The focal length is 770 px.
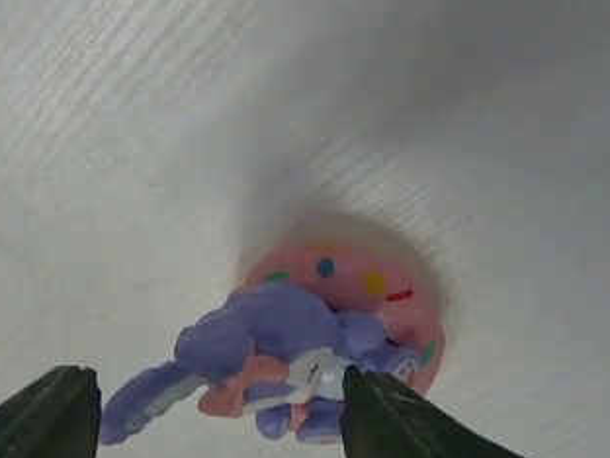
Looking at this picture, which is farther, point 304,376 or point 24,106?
point 24,106

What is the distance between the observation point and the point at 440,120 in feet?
0.662

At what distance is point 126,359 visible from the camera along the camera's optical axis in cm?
24.0

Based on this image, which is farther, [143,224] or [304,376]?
[143,224]

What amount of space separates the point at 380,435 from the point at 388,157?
0.357ft

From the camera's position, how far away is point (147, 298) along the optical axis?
23.1 centimetres

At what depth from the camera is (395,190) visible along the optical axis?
0.690ft

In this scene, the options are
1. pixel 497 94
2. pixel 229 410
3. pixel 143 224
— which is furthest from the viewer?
pixel 143 224

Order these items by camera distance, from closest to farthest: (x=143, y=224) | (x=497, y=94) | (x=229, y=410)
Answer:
1. (x=229, y=410)
2. (x=497, y=94)
3. (x=143, y=224)

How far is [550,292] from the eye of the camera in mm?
218

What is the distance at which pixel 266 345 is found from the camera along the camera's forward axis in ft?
0.584

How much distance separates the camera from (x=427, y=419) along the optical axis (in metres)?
0.107

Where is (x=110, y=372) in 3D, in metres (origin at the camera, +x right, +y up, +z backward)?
(-0.063, -0.047, -0.243)

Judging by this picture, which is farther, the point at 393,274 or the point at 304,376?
the point at 393,274

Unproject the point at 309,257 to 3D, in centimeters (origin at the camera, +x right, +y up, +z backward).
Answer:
(0.1, -0.8, -21.6)

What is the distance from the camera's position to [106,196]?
21.9 cm

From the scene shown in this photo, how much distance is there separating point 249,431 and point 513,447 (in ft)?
0.267

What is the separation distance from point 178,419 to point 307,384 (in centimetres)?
7.8

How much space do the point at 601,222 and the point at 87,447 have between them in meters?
0.146

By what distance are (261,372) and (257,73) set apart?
0.255 ft

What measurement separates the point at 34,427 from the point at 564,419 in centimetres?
17.9

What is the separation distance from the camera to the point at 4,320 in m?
0.239

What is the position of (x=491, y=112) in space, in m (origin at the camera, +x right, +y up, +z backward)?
(0.047, 0.029, -0.200)
